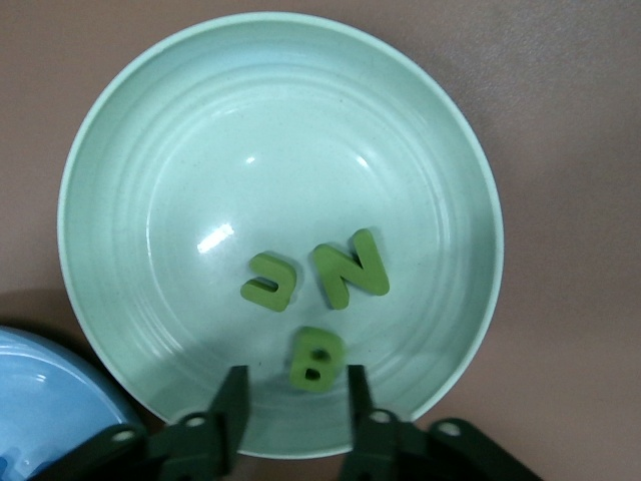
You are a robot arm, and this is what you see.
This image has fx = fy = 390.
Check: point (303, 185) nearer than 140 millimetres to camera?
nope
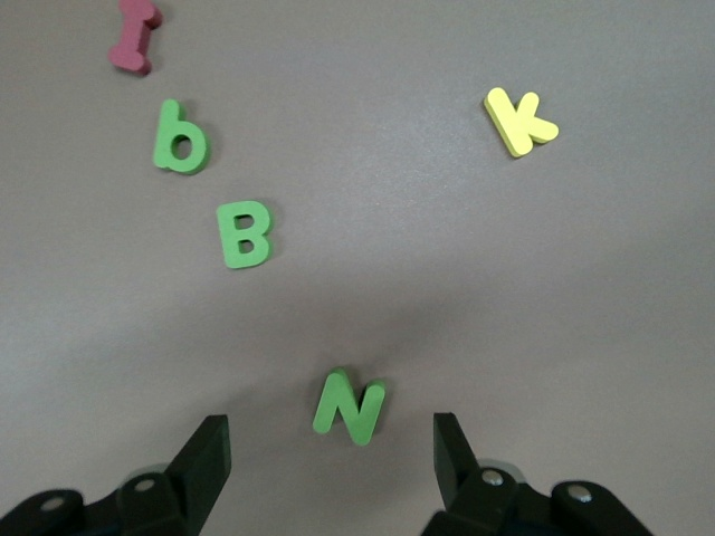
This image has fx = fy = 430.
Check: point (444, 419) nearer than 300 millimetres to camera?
yep
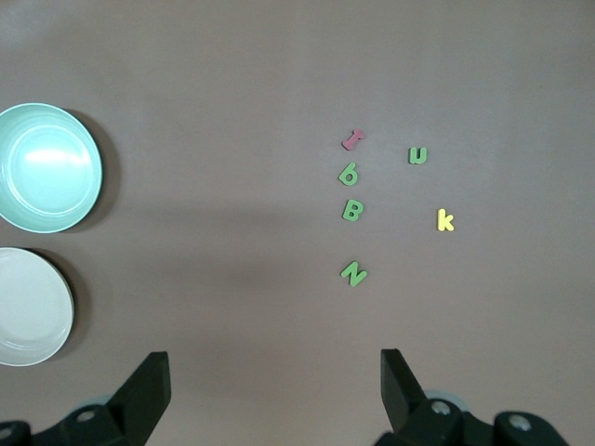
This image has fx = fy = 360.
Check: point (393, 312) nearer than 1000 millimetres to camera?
yep
